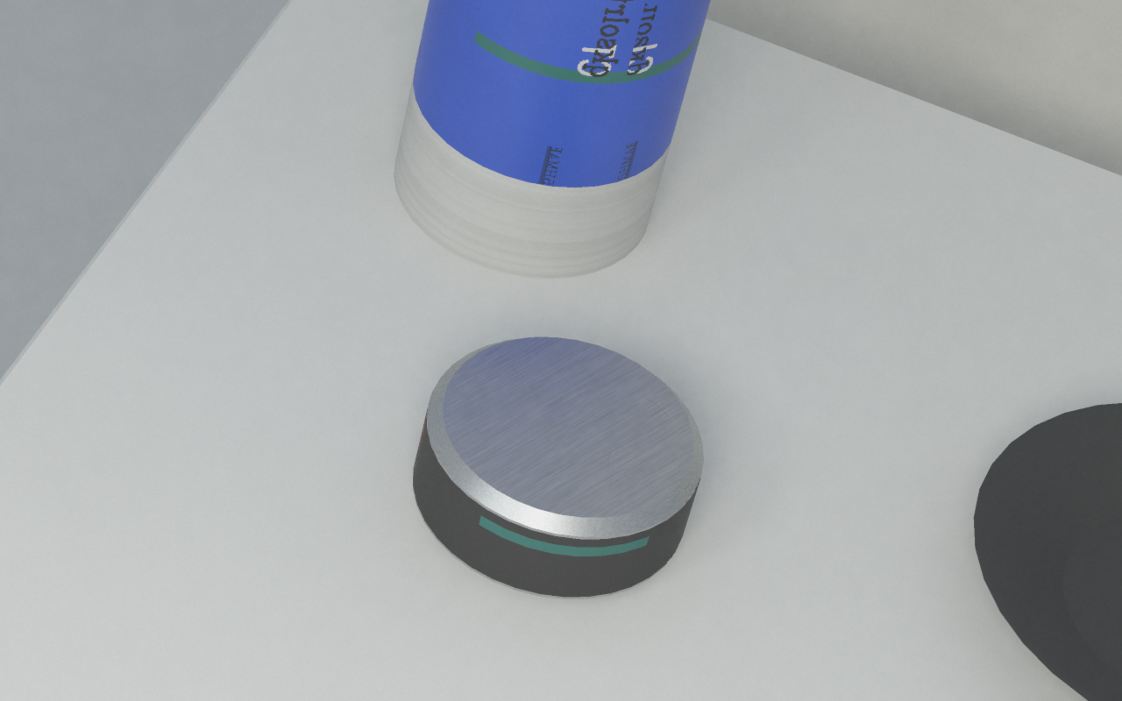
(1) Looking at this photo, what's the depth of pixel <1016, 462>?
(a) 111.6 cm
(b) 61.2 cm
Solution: a
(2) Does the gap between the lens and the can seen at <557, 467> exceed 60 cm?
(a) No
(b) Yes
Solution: b
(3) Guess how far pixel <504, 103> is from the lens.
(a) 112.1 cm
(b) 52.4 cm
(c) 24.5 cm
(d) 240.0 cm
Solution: a
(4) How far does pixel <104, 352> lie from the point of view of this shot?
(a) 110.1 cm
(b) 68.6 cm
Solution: a
